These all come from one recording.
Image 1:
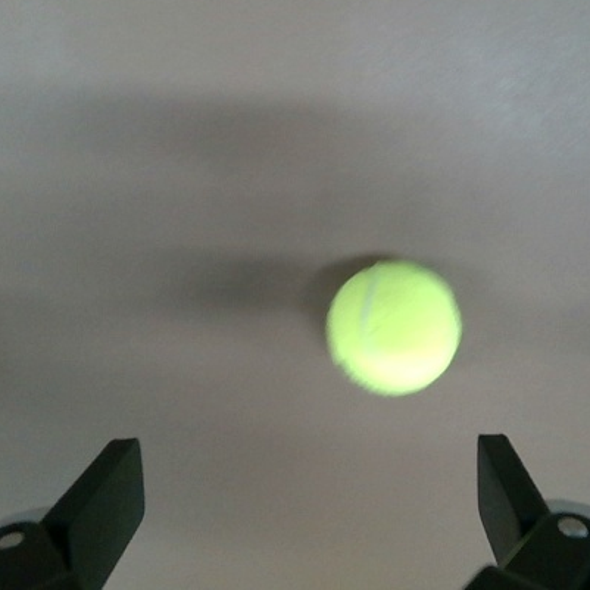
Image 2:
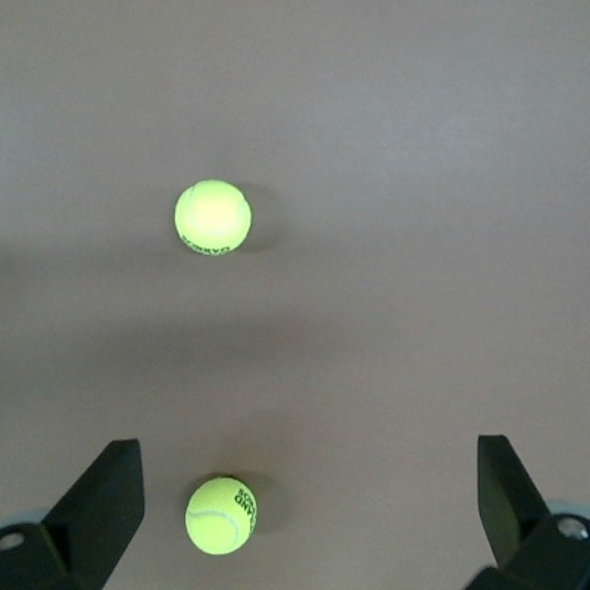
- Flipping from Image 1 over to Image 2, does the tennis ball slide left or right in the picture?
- Left.
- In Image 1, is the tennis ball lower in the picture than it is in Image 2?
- No.
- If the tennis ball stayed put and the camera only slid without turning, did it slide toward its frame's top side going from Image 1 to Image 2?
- Yes.
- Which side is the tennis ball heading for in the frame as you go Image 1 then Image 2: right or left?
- Left.
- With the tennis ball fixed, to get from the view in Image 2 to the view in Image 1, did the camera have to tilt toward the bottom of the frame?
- Yes.
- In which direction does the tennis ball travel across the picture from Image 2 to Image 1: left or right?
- Right.
